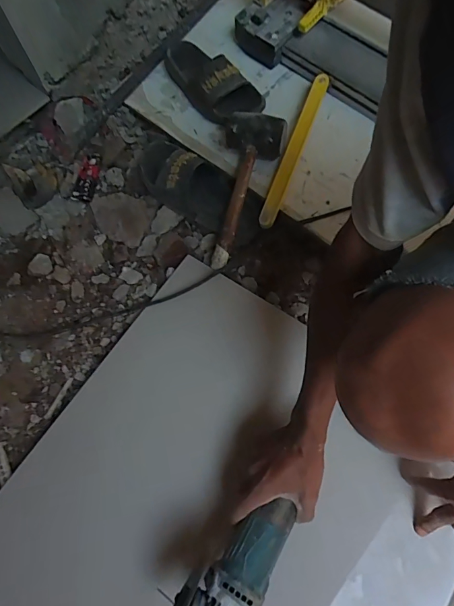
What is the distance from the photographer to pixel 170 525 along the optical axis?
0.554 m

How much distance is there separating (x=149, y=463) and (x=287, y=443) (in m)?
0.334

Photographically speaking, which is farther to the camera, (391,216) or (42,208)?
(42,208)

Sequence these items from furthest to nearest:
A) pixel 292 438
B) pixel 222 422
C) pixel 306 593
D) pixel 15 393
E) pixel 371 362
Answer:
pixel 222 422 > pixel 15 393 > pixel 306 593 > pixel 292 438 > pixel 371 362

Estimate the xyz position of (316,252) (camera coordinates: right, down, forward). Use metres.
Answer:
(0.171, -0.097, 0.718)

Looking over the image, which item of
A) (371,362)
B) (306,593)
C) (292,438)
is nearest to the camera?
(371,362)

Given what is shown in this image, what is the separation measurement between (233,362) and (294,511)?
0.310 m

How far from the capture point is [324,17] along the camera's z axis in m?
0.744

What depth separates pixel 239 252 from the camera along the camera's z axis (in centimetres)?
72.6

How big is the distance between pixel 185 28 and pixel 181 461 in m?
0.918

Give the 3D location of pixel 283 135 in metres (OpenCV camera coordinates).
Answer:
(0.103, -0.306, 0.691)

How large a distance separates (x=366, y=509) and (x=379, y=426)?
37.5 centimetres

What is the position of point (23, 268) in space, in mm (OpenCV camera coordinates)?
(-388, -65, 721)

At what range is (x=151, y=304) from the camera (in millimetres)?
661

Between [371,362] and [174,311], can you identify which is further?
[174,311]

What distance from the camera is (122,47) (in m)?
0.838

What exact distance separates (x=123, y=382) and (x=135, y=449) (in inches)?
4.88

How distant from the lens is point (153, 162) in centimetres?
68.9

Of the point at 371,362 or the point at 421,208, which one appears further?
the point at 421,208

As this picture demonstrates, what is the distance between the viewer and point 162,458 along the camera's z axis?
0.697 meters

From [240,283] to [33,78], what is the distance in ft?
1.907

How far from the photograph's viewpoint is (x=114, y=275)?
2.371 feet

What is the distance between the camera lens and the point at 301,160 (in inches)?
28.36
